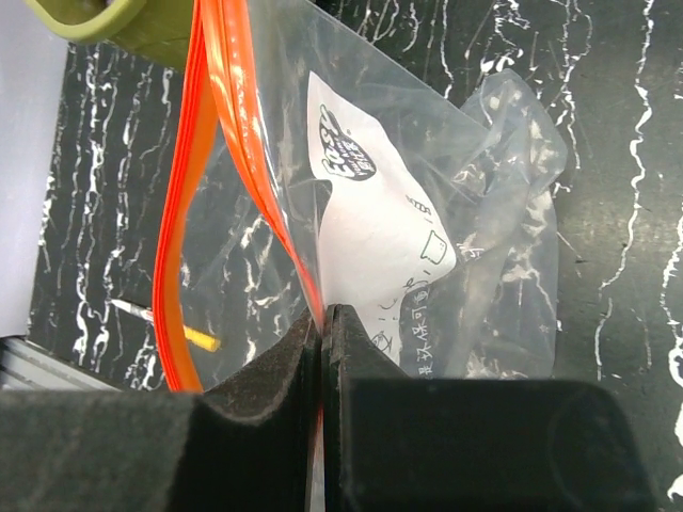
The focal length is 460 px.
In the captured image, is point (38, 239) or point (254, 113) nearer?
point (254, 113)

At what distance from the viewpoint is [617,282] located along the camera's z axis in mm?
294

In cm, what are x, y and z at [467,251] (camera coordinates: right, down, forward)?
(9.7, -0.4, 35.4)

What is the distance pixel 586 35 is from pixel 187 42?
0.934 feet

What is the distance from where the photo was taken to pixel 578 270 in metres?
0.30

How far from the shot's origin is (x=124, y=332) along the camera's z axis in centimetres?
52.4

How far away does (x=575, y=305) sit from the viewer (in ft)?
1.00

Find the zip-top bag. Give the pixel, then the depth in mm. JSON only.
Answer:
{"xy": [495, 213], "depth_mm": 339}

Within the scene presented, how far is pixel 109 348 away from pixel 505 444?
1.914ft

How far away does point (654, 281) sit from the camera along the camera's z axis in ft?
0.93

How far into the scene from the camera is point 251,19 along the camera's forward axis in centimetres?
11.6

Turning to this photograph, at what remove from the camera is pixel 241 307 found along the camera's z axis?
443mm

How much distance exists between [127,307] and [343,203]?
442 mm

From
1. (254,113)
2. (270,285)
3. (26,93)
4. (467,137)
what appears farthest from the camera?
(26,93)

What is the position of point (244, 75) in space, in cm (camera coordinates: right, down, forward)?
(-2.4, -4.5, 11.5)

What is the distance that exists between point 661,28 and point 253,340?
0.39 m

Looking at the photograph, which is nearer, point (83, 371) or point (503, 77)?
point (503, 77)

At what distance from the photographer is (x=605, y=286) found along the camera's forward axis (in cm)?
29.7
